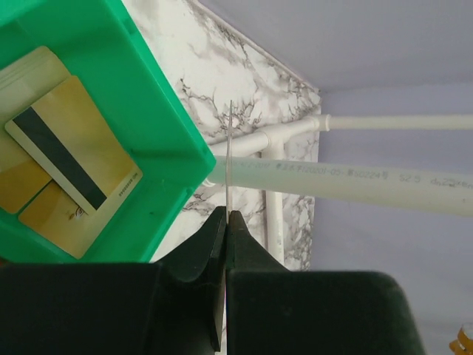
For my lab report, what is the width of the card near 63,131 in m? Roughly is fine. 0.06 m wide.
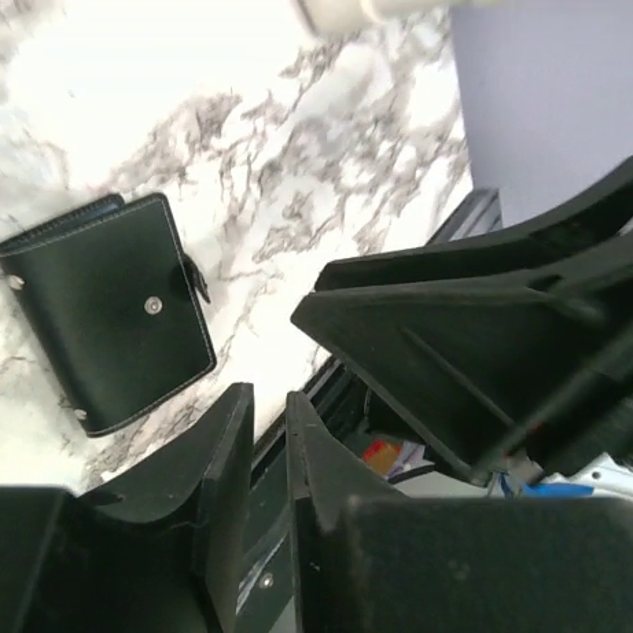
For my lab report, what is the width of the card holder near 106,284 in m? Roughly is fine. 0.08 m wide.
